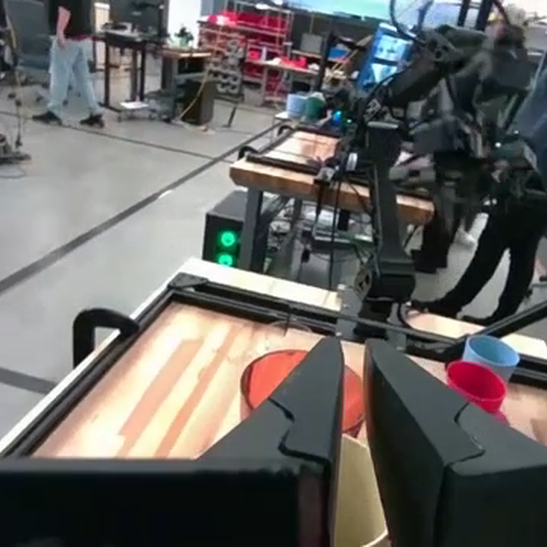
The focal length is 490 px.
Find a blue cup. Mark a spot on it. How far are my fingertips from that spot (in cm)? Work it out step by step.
Where the fingertips would meet: at (360, 363), depth ≈ 11.0 cm
Blue cup: at (488, 351), depth ≈ 75.8 cm
Forward = object depth - fingertip depth = 75.8 - 11.0 = 64.8 cm
Right of the fingertips ≈ 25.8 cm
Down from the fingertips ≈ 9.5 cm
Straight-line distance = sqrt(forward^2 + right^2 + down^2) = sqrt(64.8^2 + 25.8^2 + 9.5^2) = 70.4 cm
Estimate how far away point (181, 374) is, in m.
0.715
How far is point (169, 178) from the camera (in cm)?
423.5
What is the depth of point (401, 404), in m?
0.074
